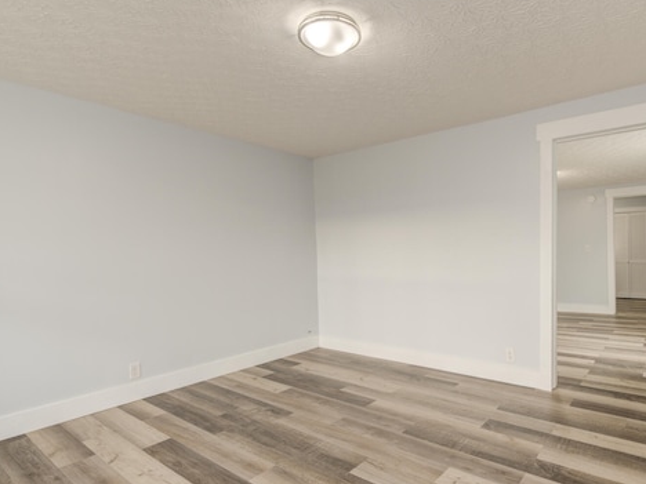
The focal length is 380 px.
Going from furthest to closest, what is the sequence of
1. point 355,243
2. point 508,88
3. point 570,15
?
1. point 355,243
2. point 508,88
3. point 570,15

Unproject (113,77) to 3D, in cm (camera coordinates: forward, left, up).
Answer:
(272, 137, 109)

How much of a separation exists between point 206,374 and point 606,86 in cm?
417

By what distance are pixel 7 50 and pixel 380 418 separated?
10.7 ft

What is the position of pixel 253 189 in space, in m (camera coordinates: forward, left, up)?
(4.26, 0.73, 0.57)

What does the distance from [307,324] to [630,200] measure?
8.34 meters

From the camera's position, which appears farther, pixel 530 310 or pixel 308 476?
pixel 530 310

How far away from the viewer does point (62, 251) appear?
9.93ft

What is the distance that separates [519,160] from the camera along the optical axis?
3.18 metres

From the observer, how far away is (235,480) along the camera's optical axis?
6.81 ft

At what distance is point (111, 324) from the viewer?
3.23 meters

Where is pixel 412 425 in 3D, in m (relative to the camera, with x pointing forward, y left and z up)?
(2.56, -0.63, -1.28)

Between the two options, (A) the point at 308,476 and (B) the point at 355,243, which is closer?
(A) the point at 308,476

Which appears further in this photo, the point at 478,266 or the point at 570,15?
the point at 478,266

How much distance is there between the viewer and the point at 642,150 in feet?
14.2

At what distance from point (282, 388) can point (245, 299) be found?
109cm

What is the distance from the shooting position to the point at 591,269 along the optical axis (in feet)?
21.9

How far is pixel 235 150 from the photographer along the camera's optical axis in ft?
13.5

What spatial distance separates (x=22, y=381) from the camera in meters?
2.82

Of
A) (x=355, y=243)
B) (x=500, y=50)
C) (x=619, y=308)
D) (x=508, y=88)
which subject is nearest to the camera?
(x=500, y=50)

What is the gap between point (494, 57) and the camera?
88.8 inches

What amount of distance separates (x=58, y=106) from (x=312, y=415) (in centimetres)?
295

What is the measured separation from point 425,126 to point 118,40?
2.49m
